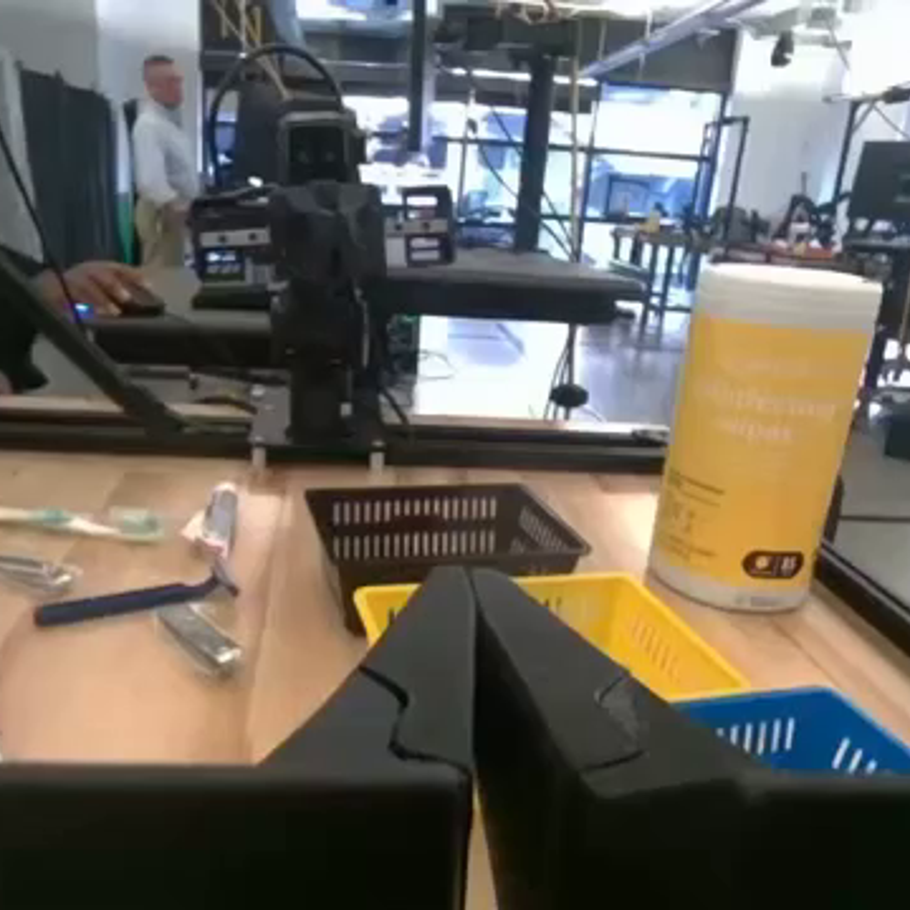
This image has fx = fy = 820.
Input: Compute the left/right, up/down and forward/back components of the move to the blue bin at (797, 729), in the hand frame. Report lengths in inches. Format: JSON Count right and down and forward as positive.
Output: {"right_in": 6.2, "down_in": 6.7, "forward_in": 7.4}
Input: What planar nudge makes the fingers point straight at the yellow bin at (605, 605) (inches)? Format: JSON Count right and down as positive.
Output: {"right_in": 4.0, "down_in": 7.0}
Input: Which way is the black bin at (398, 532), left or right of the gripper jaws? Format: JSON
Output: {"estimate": "left"}
